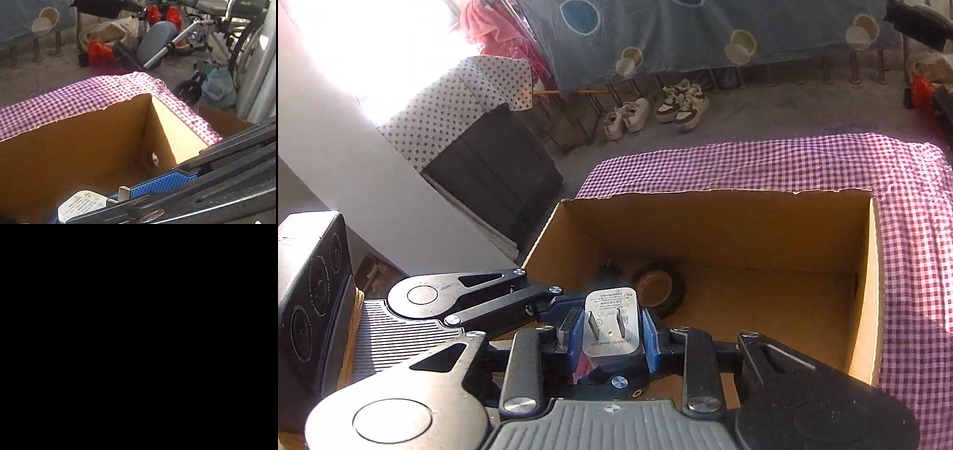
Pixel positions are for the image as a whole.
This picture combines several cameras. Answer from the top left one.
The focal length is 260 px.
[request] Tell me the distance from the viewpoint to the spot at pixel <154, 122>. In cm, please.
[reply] 28.3 cm.
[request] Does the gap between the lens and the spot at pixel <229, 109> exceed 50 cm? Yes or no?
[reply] yes
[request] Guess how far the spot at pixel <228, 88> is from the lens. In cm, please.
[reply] 118.5 cm.
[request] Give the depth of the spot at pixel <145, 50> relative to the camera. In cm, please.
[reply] Depth: 99.1 cm.
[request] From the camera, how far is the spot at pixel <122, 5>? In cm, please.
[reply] About 101.2 cm from the camera.
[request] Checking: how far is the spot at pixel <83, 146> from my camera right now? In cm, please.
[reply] 26.1 cm from the camera.
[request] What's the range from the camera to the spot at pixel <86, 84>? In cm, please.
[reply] Approximately 46.0 cm.
